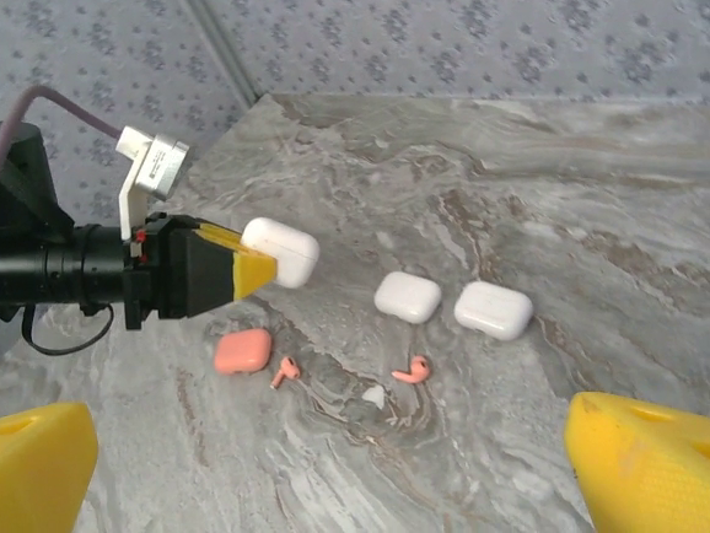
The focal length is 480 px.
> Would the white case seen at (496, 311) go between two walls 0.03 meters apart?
no
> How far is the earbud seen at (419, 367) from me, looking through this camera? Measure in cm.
I'd estimate 39.5 centimeters.
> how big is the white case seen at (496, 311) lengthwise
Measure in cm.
I make the white case seen at (496, 311) about 5.8 centimeters.
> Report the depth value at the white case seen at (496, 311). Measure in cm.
Depth: 39.2 centimeters.
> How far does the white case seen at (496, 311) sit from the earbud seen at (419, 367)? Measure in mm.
78 millimeters or so.
